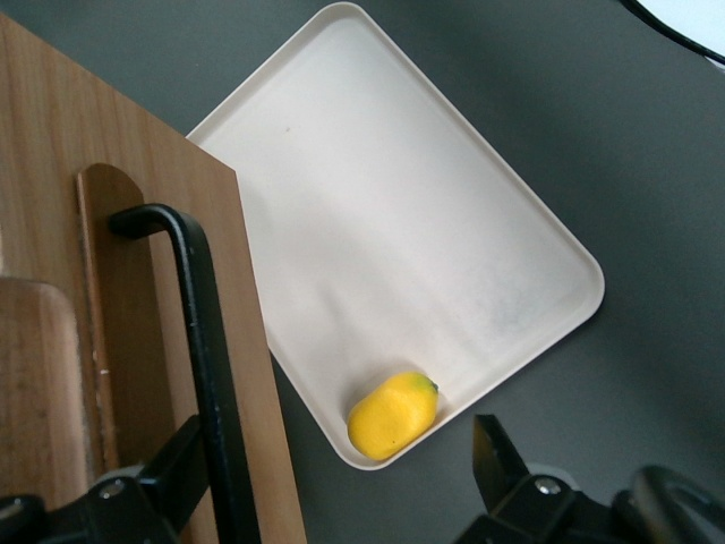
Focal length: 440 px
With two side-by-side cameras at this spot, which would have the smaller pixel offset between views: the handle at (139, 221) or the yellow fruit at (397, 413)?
The yellow fruit.
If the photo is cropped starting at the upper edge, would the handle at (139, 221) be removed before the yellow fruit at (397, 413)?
Yes.
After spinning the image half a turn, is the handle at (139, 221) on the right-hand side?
Yes.
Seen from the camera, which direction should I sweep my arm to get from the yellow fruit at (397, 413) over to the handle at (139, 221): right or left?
Left.
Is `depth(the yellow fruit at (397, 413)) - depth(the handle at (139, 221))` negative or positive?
Positive.
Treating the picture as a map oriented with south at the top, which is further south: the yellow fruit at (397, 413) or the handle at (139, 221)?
The handle.
